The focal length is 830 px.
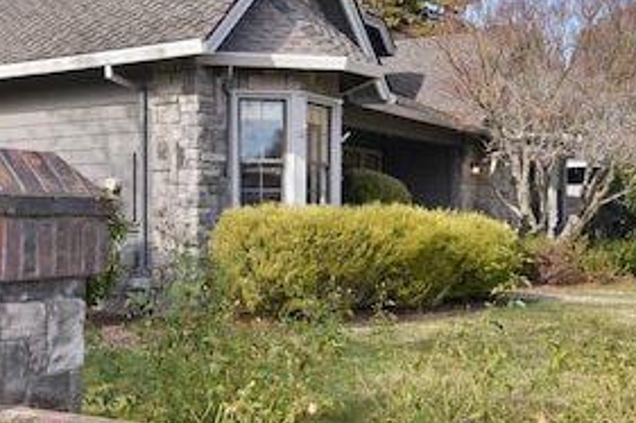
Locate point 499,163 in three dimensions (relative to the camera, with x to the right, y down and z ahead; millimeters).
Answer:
(3774, -1000, 18527)

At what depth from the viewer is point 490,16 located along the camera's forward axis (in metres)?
15.2

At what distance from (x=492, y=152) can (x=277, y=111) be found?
7.92m

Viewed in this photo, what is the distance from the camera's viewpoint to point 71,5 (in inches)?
458

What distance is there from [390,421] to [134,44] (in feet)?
23.8

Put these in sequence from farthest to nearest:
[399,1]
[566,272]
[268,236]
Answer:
[399,1], [566,272], [268,236]

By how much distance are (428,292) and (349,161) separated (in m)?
6.76

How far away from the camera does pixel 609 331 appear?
8457 millimetres

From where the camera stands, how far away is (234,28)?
1034 cm

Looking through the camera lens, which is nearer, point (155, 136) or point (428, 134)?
point (155, 136)

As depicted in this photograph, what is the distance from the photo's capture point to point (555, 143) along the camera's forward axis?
50.6 ft

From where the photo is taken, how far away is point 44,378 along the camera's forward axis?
2751 millimetres

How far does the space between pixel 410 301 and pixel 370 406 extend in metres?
5.85

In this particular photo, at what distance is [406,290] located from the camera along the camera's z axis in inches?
413

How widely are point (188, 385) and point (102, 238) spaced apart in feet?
3.93

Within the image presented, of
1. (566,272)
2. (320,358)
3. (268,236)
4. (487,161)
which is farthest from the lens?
(487,161)

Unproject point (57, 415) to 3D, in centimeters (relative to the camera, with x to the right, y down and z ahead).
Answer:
(-83, 65, 254)

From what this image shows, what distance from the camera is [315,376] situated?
16.4 ft

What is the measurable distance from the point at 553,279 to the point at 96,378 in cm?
1143

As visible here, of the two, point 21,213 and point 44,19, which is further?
point 44,19

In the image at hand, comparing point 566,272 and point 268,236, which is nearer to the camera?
point 268,236

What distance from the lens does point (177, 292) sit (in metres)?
4.61

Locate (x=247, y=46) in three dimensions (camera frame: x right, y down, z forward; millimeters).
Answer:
(-900, -2069, 10493)
